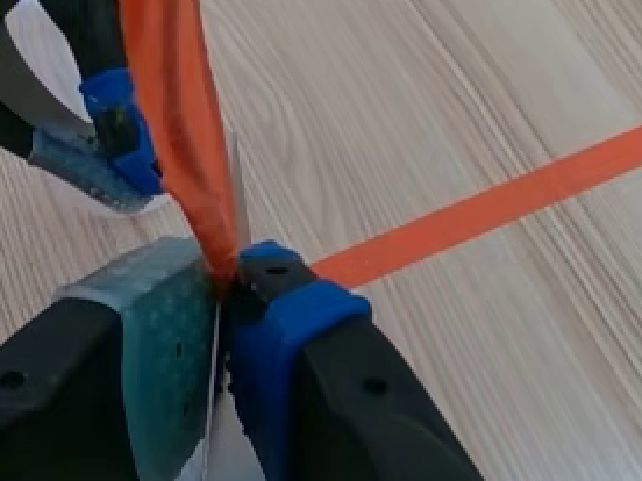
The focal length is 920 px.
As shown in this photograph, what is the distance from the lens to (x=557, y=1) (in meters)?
0.497

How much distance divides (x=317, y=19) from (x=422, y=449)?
0.442 metres

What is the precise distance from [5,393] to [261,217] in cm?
36.5

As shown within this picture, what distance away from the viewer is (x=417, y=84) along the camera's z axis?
477 mm

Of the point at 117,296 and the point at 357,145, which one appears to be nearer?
the point at 117,296

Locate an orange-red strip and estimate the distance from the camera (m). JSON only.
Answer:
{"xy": [180, 10], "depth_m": 0.105}

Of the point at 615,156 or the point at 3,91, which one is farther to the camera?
the point at 615,156

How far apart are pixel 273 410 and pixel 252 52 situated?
15.99 inches

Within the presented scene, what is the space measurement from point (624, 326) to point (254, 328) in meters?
0.340

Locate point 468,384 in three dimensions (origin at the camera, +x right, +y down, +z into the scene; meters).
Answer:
(0.066, 0.065, 0.407)

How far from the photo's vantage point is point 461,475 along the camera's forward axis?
0.076 m

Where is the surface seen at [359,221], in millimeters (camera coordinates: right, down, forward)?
(19, -9, 445)

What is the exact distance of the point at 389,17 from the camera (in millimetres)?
498

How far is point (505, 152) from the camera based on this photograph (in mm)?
458

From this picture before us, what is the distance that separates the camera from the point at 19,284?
17.23 inches

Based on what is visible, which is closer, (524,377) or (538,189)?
(524,377)

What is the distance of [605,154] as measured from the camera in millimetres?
455

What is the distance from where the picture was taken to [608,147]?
45.6 centimetres
